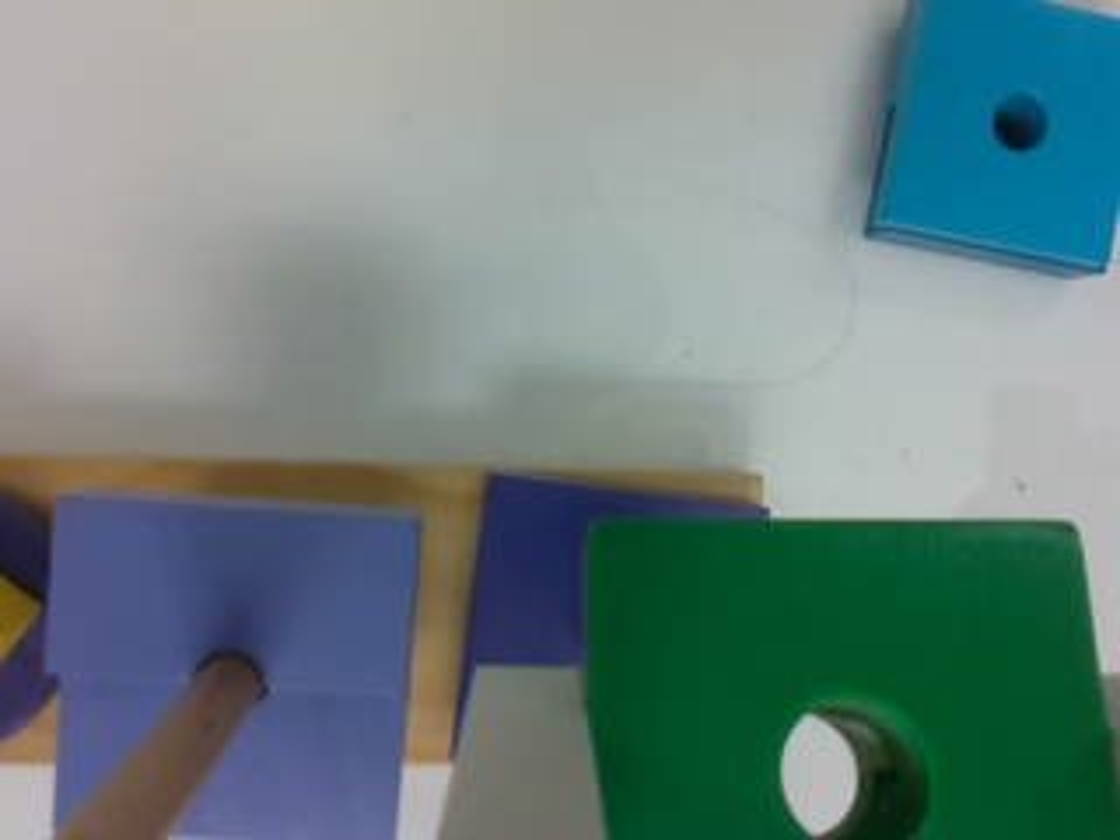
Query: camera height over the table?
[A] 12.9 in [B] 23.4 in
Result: A
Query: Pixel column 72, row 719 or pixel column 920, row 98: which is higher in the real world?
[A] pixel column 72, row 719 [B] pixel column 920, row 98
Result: A
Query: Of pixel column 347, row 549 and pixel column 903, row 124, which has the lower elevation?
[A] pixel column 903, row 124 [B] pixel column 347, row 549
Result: A
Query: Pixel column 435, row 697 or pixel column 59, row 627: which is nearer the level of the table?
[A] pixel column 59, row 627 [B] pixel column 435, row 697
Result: B
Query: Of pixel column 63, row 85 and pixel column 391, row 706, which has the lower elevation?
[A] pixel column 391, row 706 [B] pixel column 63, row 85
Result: B
